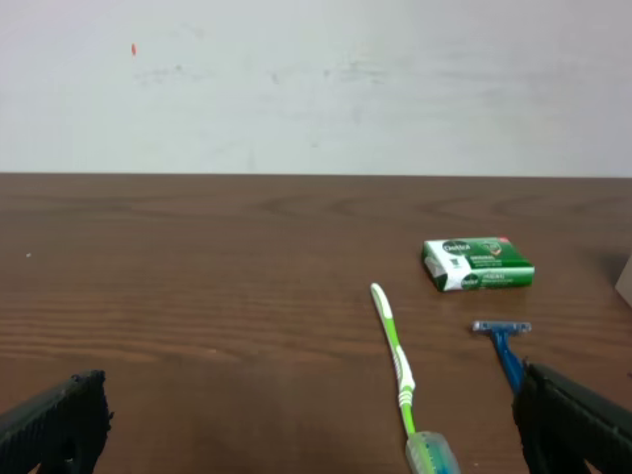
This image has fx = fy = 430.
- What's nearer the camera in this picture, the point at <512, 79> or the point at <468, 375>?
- the point at <468, 375>
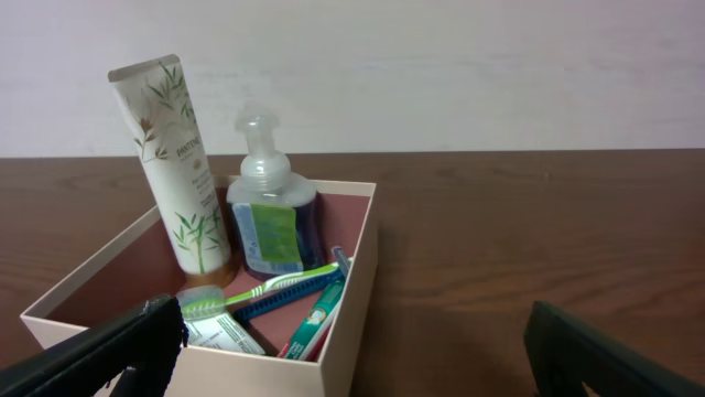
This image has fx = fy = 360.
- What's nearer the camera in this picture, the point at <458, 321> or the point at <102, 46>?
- the point at <458, 321>
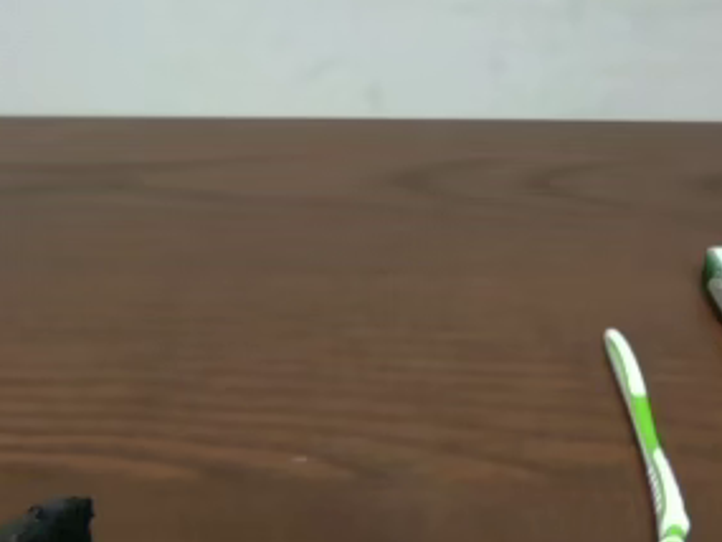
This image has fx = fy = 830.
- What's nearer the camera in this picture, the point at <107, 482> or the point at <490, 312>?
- the point at <107, 482>
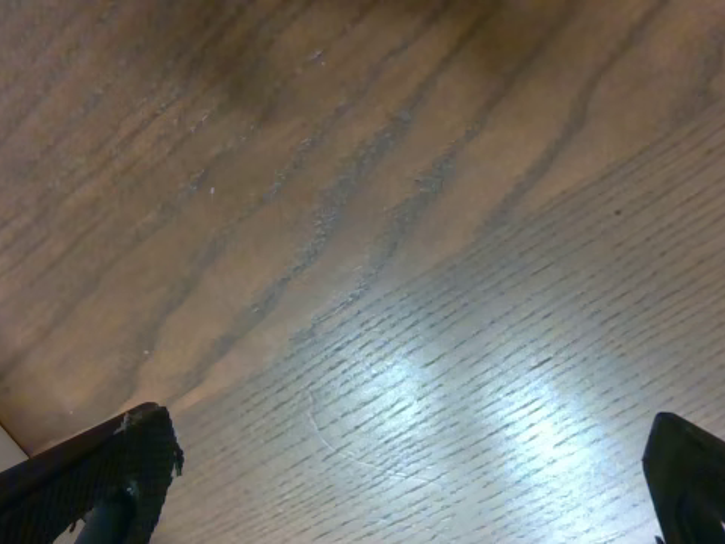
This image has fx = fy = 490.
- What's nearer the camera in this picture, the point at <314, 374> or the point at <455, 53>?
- the point at <455, 53>
